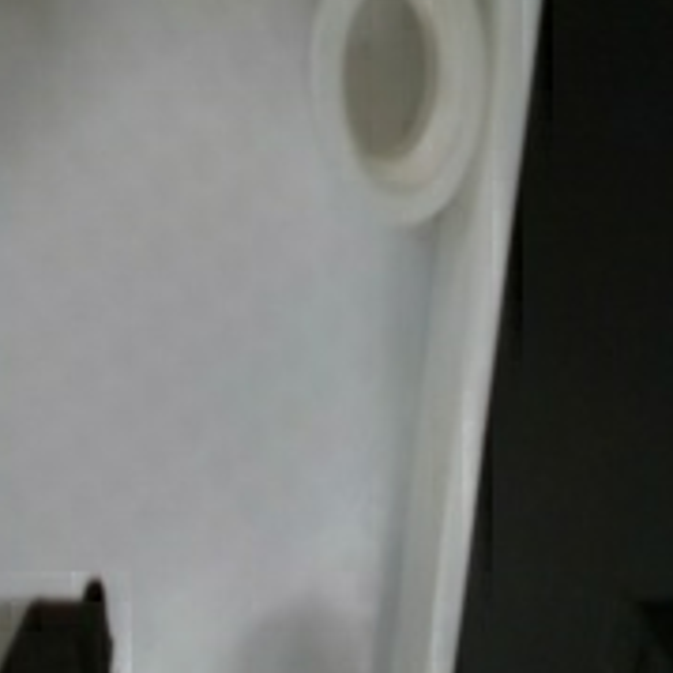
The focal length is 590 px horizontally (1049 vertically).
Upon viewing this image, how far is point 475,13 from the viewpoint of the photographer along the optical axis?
13.6 cm

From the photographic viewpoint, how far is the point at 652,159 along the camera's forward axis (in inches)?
6.32

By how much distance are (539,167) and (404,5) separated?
4.4cm

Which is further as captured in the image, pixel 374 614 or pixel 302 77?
pixel 374 614

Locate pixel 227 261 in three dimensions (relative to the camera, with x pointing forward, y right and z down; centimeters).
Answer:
(14.9, -2.8, -1.1)

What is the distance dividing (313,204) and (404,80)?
28 millimetres

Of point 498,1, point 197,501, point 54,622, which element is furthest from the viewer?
point 197,501

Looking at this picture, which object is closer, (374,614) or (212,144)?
(212,144)

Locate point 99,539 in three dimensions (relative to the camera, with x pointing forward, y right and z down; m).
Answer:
(0.154, -0.062, 0.030)

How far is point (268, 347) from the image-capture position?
15.4 centimetres

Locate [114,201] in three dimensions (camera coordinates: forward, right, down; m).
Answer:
(0.143, -0.054, -0.019)

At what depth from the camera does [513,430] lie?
0.168 meters

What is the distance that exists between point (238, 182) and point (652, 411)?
122 millimetres

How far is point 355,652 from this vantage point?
0.558 ft

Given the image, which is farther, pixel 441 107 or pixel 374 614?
pixel 374 614

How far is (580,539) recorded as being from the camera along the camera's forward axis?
6.97 inches

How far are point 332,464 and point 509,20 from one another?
76mm

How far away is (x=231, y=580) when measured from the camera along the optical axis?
0.161 metres

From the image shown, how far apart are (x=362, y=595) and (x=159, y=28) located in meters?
0.100

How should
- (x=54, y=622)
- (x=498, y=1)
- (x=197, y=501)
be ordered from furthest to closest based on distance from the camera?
(x=197, y=501)
(x=498, y=1)
(x=54, y=622)

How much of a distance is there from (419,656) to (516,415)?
0.047 metres

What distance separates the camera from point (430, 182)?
139mm

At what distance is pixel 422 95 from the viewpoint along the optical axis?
0.149 metres
